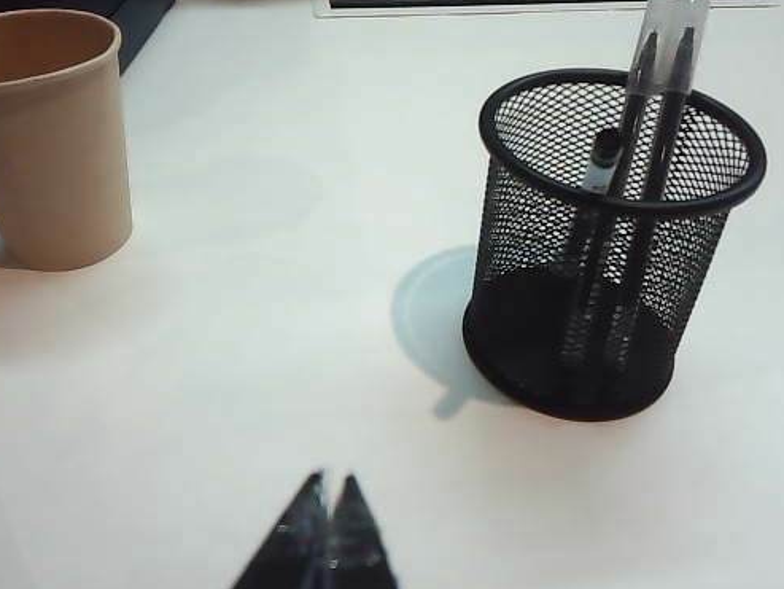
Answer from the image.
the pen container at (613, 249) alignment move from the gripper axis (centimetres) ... right by 7.2, down by 3.5
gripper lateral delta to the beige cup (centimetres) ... left by 13.1
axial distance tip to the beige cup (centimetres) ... 18.6
